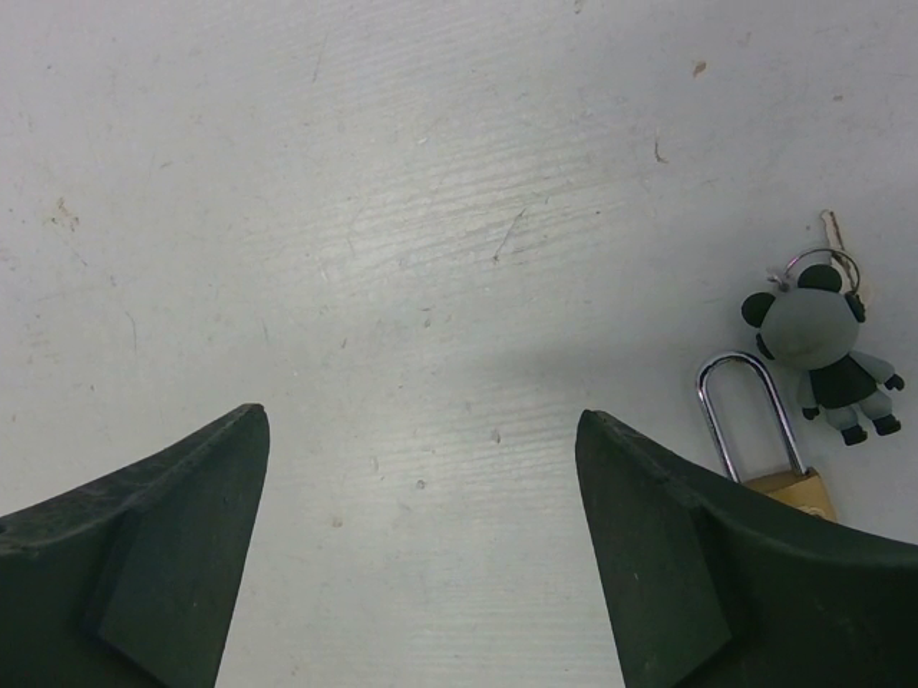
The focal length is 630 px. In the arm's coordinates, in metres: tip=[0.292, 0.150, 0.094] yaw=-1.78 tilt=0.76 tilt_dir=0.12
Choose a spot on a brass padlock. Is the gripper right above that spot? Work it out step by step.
Brass padlock: at (793, 486)
Spot straight below the gripper: (493, 353)
Error right in the picture ≈ 0.103 m
Error up in the picture ≈ -0.037 m
Picture right, in the arm's axes = (cos(yaw), sin(yaw)) = (cos(-1.78), sin(-1.78)) = (-0.208, -0.978)
Picture up, in the arm's axes = (-sin(yaw), cos(yaw)) = (0.978, -0.208)
Move = error right * picture right + error up * picture up = 0.103 * (-0.208, -0.978) + (-0.037) * (0.978, -0.208) = (-0.058, -0.093) m
Goal = tip + move = (0.292, 0.150) + (-0.058, -0.093) = (0.234, 0.057) m
Distance to move = sqrt((-0.058)^2 + (-0.093)^2) = 0.110 m
Lined up (within 0.02 m)? 0.110 >= 0.02, so no
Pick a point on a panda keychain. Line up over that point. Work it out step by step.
Panda keychain: at (806, 318)
Spot straight below the gripper: (493, 353)
Error right in the picture ≈ 0.100 m
Error up in the picture ≈ 0.019 m
Picture right, in the arm's axes = (cos(yaw), sin(yaw)) = (cos(-1.78), sin(-1.78)) = (-0.208, -0.978)
Picture up, in the arm's axes = (-sin(yaw), cos(yaw)) = (0.978, -0.208)
Move = error right * picture right + error up * picture up = 0.100 * (-0.208, -0.978) + 0.019 * (0.978, -0.208) = (-0.002, -0.102) m
Goal = tip + move = (0.292, 0.150) + (-0.002, -0.102) = (0.290, 0.048) m
Distance to move = sqrt((-0.002)^2 + (-0.102)^2) = 0.102 m
Lined up before the move (within 0.02 m)? 0.102 >= 0.02, so no
